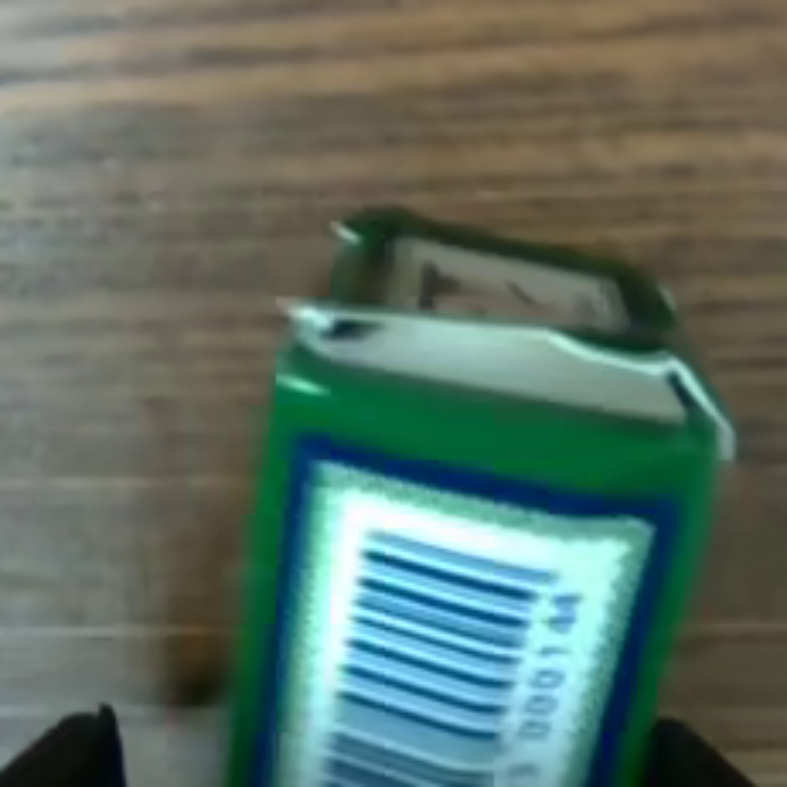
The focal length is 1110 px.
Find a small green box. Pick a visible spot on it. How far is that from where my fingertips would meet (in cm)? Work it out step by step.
Where the fingertips would meet: pixel (372, 768), depth ≈ 9.5 cm
Small green box: pixel (468, 601), depth ≈ 5.9 cm
Ahead = object depth - fingertip depth = 5.9 - 9.5 = -3.6 cm
Right of the fingertips ≈ 0.5 cm
Down from the fingertips ≈ -2.2 cm
Straight-line distance = sqrt(ahead^2 + right^2 + down^2) = sqrt((-3.6)^2 + 0.5^2 + (-2.2)^2) = 4.2 cm
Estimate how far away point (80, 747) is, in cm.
8.4
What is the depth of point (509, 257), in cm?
8.3
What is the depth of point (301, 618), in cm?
6.1
